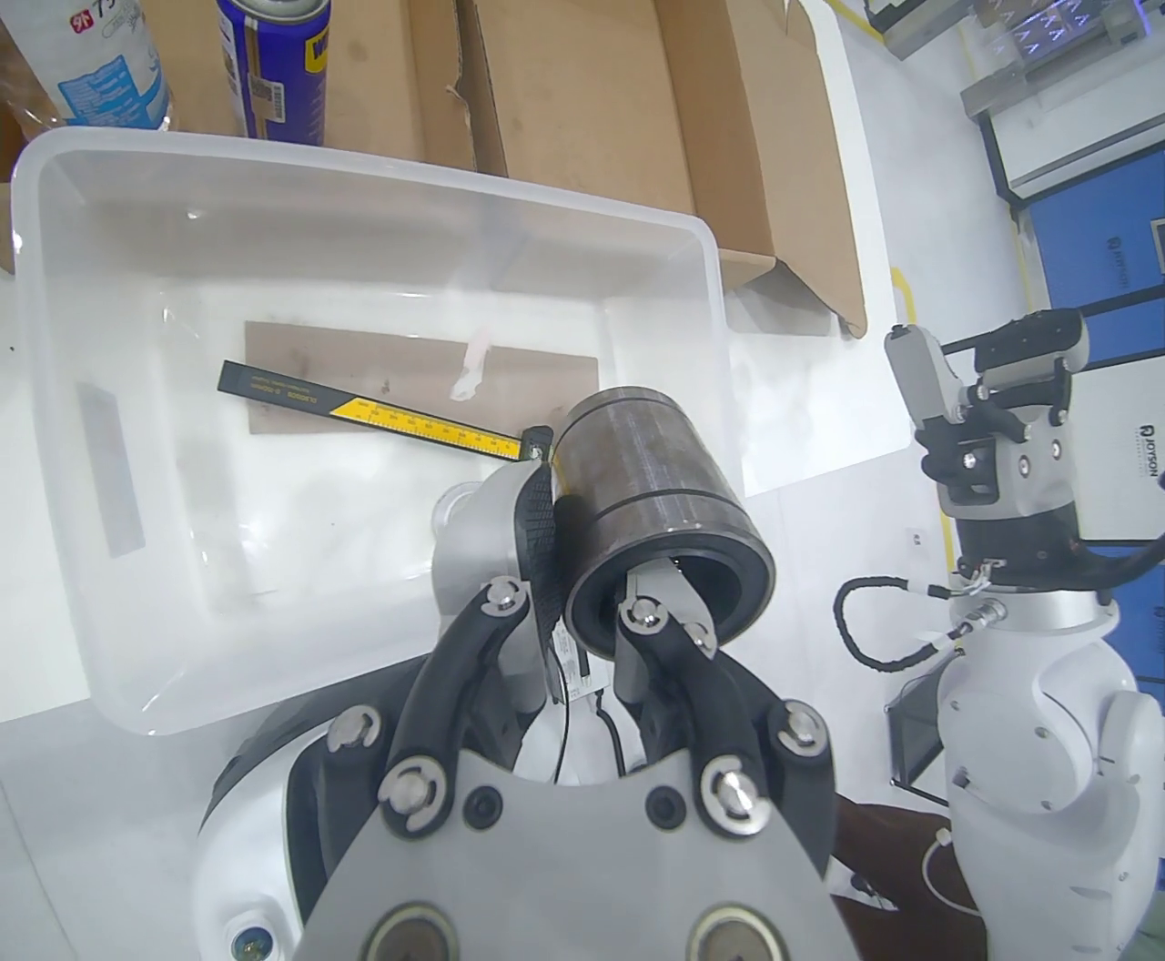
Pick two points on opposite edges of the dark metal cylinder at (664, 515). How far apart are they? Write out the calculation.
Physical size ≈ 5.0 cm
Edges: (555, 532), (741, 504)
Size in the image = sqrt((741 - 555)^2 + (532 - 504)^2) = 188 px
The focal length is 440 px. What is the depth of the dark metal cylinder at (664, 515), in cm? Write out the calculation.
Depth = focal length * physical size / size in the image = 440 * 5.0 / 188 = 11.7 cm
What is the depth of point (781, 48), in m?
0.410
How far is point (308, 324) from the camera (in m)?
0.234
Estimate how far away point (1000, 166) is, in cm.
281.6
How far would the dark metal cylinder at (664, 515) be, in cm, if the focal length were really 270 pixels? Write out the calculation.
Depth = focal length * physical size / size in the image = 270 * 5.0 / 188 = 7.2 cm
